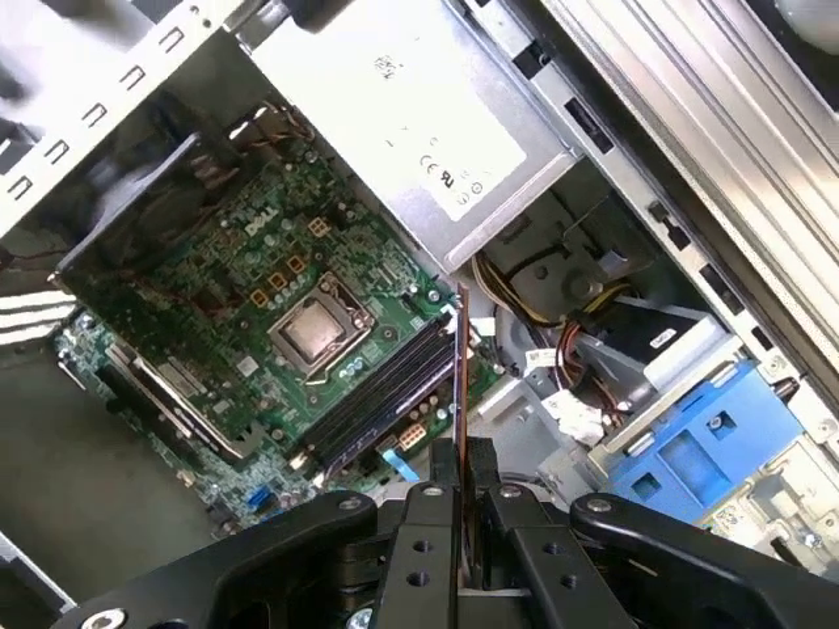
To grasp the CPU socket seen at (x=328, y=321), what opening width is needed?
About 6.7 centimeters.
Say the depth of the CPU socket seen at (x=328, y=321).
Looks like 37.6 centimeters.
